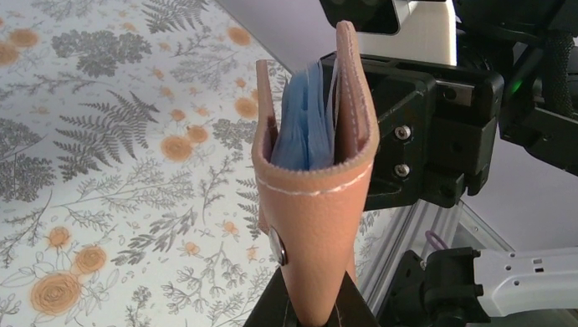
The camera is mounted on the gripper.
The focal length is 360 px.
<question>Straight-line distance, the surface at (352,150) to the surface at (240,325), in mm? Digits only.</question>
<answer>411</answer>
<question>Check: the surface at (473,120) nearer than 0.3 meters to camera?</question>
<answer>Yes.</answer>
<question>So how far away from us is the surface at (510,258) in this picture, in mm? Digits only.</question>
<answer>398</answer>
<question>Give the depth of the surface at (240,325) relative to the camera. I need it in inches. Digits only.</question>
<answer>16.6</answer>
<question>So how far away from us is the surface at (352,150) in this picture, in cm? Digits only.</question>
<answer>6.2</answer>
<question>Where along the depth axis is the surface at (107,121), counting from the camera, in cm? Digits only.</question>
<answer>47.4</answer>
